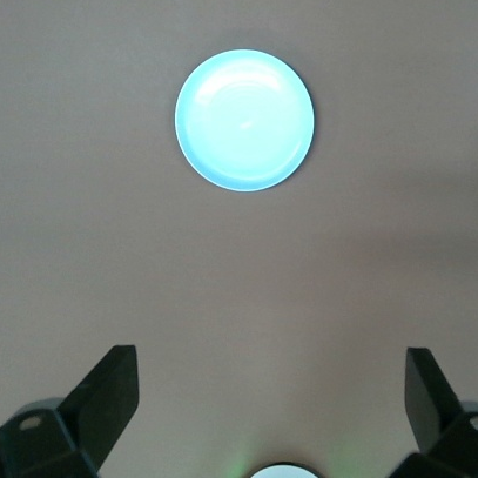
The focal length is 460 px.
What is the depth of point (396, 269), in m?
0.65
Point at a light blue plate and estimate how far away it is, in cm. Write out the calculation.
Pixel: (243, 120)
Endpoints: (244, 49), (244, 192)
Size in pixels = 192 - 49 = 143 px
Physical size ~ 18.6 cm
Depth = focal length * physical size / size in pixels = 460 * 18.6 / 143 = 59.8 cm
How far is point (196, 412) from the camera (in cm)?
70.9
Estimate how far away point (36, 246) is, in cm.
67.1
